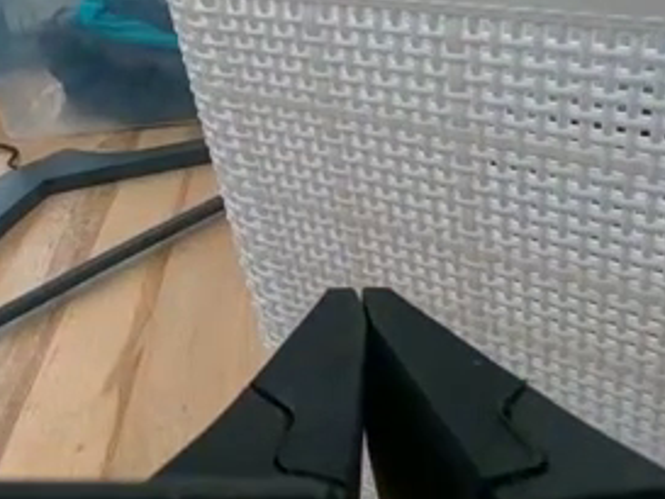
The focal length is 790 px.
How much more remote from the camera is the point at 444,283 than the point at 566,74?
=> 3.8 centimeters behind.
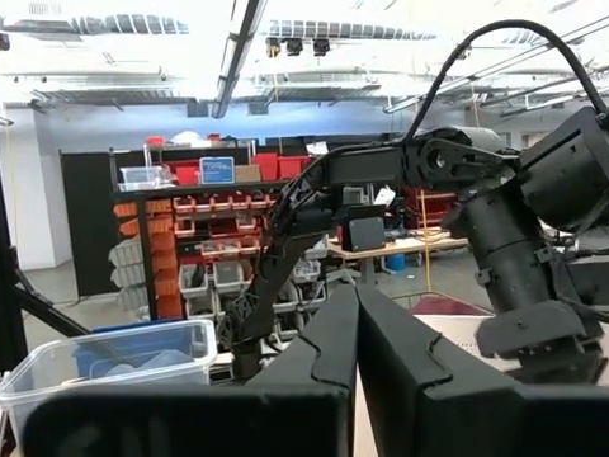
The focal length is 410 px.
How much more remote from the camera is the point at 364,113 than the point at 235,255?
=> 311.8 centimeters behind.
